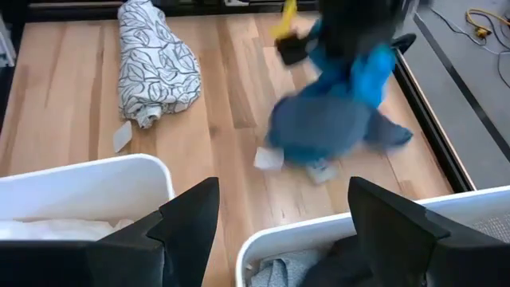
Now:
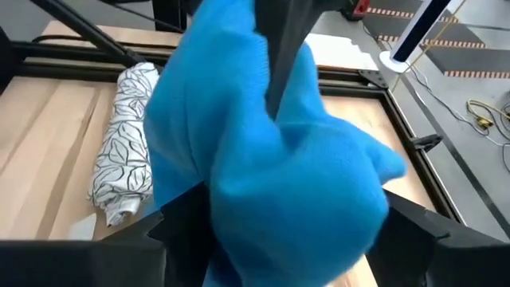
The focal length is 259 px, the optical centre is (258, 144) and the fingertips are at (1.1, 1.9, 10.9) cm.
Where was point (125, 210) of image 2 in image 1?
[151, 114]
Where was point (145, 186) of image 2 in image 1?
[163, 96]
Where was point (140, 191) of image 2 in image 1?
[160, 100]
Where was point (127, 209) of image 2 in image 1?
[153, 113]
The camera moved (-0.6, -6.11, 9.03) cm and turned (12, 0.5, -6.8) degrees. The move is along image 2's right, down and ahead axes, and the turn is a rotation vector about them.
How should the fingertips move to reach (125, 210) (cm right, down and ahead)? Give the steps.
Same point in image 1: (151, 114)
Lens distortion: small
With the camera's turn undone = (151, 114) rotated by (-12, -0.5, 6.8) degrees = (150, 156)
Parallax in y = 156 - 210 = -54 px
Pixels from centre = 156 - 144 = 12 px
Depth = (focal length × move down - pixels from centre × move ahead) / parallax = (259 × (-6.11) - 12 × 9.03) / (-54) = (-1582.49 - 108.36) / (-54) = -1690.85 / (-54) = 31.3 cm
Right of the camera = (x - centre x) × depth / focal length = (125 - 258) × 31.3 / 259 = -16.1 cm
Down from the camera = (y - centre y) × depth / focal length = (210 - 144) × 31.3 / 259 = 8.0 cm
Offset = (right, down, depth) - fingertips = (-16.1, 8.0, 31.3) - (1.1, 1.9, 10.9) = (-17.2, 6.1, 20.4) cm
Would closing now pinch that exact spot? no
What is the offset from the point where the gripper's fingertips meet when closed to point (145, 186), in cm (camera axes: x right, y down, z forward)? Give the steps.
Same point in image 1: (163, 96)
Lens distortion: small
With the camera's turn undone = (163, 96) rotated by (-12, -0.5, 6.8) degrees = (165, 140)
Parallax in y = 140 - 186 = -46 px
Pixels from centre = 140 - 144 = -4 px
Depth = (focal length × move down - pixels from centre × move ahead) / parallax = (259 × (-6.11) - (-4) × 9.03) / (-46) = (-1582.49 - (-36.12)) / (-46) = -1546.37 / (-46) = 33.6 cm
Right of the camera = (x - centre x) × depth / focal length = (145 - 258) × 33.6 / 259 = -14.7 cm
Down from the camera = (y - centre y) × depth / focal length = (186 - 144) × 33.6 / 259 = 5.4 cm
Offset = (right, down, depth) - fingertips = (-14.7, 5.4, 33.6) - (1.1, 1.9, 10.9) = (-15.8, 3.5, 22.7) cm
Would closing now pinch that exact spot? no
